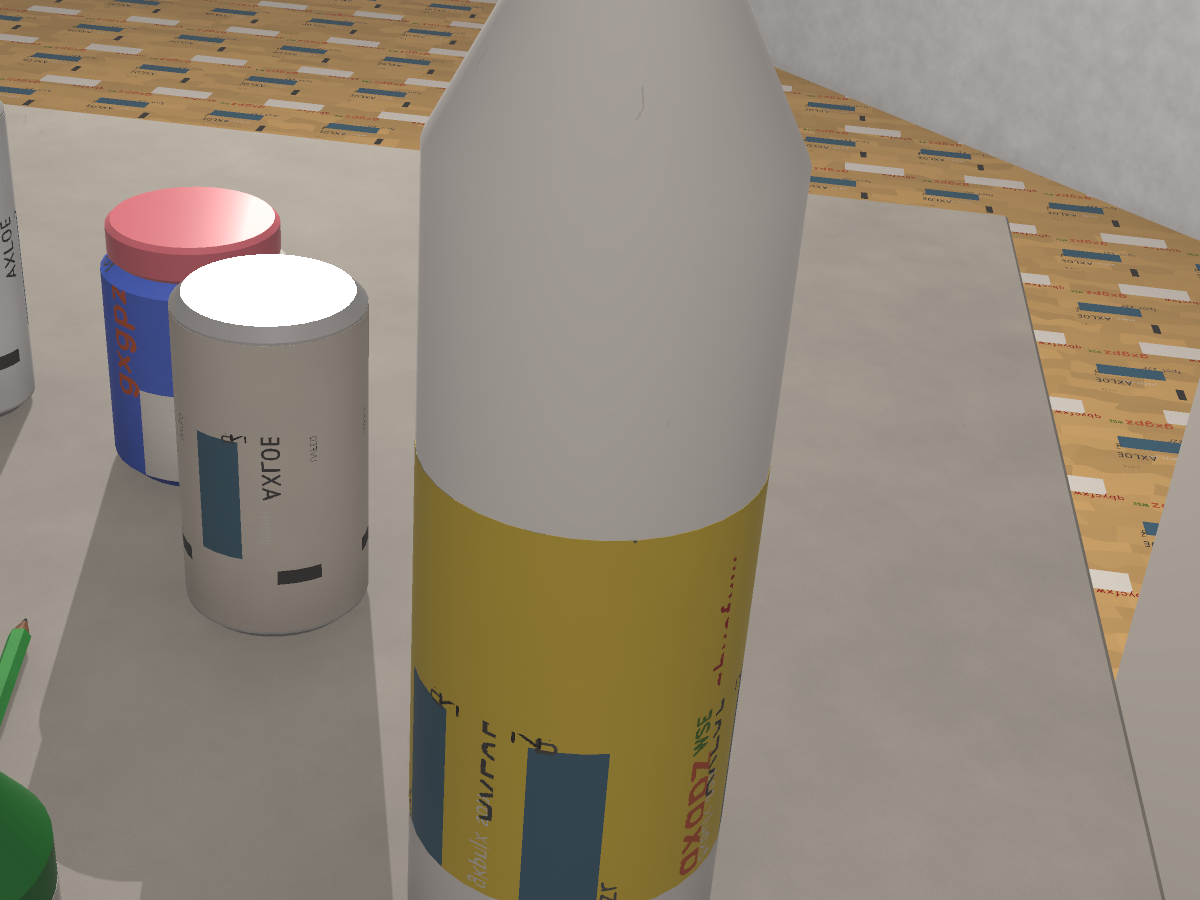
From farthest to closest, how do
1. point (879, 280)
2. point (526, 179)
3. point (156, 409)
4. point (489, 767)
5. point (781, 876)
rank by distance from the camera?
point (879, 280) → point (156, 409) → point (781, 876) → point (489, 767) → point (526, 179)

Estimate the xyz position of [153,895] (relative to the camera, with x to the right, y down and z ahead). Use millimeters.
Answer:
(-129, 129, 482)

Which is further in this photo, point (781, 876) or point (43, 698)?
point (43, 698)

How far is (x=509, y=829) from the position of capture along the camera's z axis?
42.2 centimetres

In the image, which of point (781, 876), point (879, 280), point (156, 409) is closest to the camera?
point (781, 876)

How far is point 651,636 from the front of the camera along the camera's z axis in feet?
1.288

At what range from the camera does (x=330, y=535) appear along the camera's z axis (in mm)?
577

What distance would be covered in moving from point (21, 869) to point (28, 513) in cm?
30.4

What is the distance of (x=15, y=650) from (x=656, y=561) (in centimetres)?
28.2

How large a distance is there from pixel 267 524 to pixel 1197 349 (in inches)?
110.40

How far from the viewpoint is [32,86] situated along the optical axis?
153.78 inches

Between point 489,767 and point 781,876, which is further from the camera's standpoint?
point 781,876

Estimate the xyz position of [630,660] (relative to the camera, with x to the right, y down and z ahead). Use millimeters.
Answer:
(7, 50, 394)

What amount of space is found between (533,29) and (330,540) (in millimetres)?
275

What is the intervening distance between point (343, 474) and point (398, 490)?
114 millimetres

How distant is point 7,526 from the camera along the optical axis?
0.642 m

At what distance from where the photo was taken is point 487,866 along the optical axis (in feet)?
1.414

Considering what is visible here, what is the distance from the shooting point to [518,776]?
1.354ft

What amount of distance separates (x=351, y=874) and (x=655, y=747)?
0.431 ft

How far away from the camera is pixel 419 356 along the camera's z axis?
389mm

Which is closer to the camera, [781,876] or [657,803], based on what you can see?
[657,803]

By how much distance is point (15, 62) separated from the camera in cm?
405.1

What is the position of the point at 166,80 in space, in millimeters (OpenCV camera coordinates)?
(-1043, -889, 4012)
